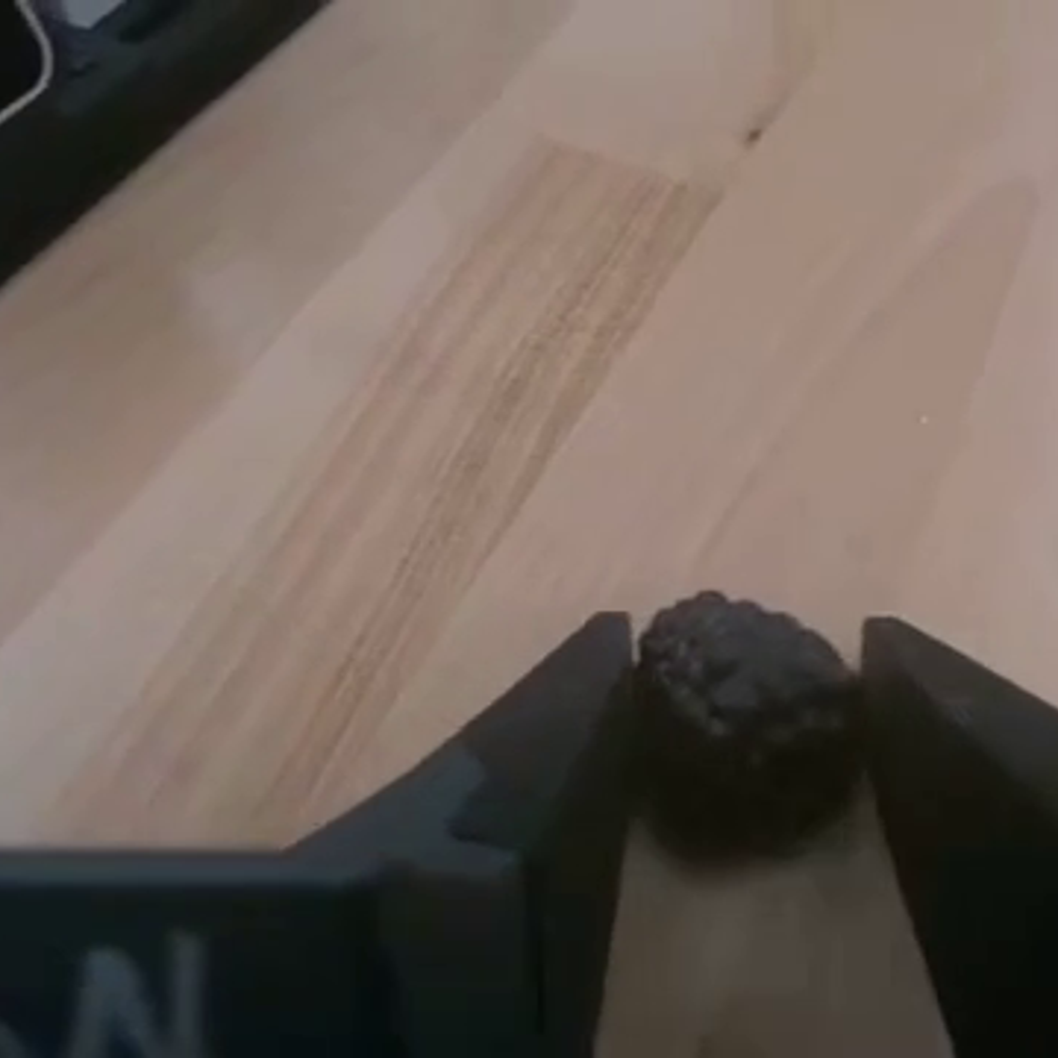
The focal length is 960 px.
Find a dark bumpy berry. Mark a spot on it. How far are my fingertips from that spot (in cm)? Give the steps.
Where the fingertips would meet: at (743, 686), depth ≈ 10.9 cm
Dark bumpy berry: at (745, 721), depth ≈ 9.6 cm
Forward = object depth − fingertip depth = 9.6 − 10.9 = -1.3 cm
Right of the fingertips ≈ -0.1 cm
Down from the fingertips ≈ 0.1 cm
Distance = √(forward² + right² + down²) = √((-1.3)² + (-0.1)² + 0.1²) = 1.3 cm
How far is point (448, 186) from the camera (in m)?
0.154
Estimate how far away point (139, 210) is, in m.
0.150
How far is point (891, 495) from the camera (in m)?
0.123
